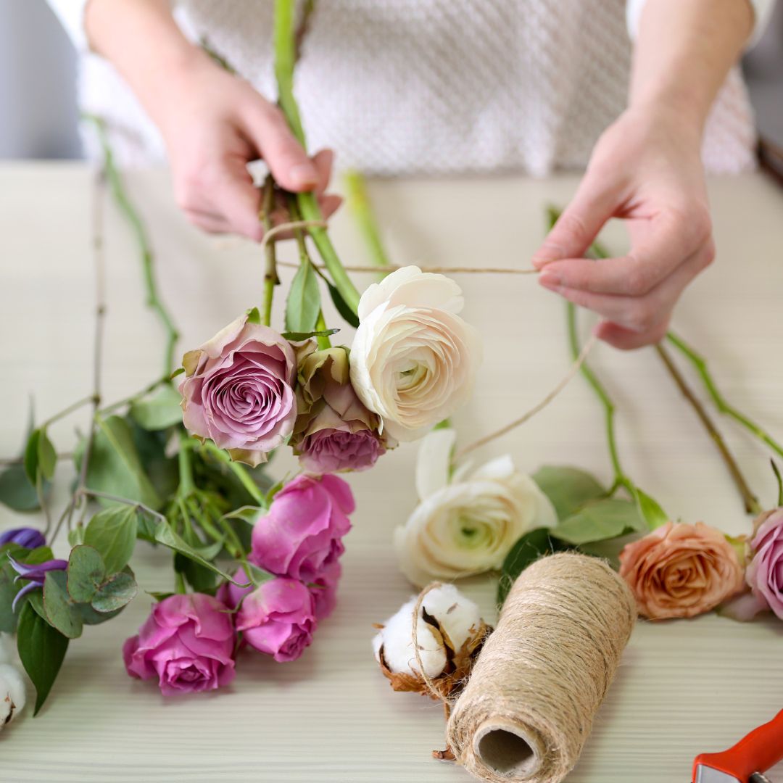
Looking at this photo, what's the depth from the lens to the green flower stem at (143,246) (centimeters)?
It's about 103.6 cm away.

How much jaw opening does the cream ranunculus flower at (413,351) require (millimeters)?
About 77 mm across.

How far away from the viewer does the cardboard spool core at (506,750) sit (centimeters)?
Roughly 61.7 cm.

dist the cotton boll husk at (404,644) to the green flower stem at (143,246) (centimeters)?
48.7 cm

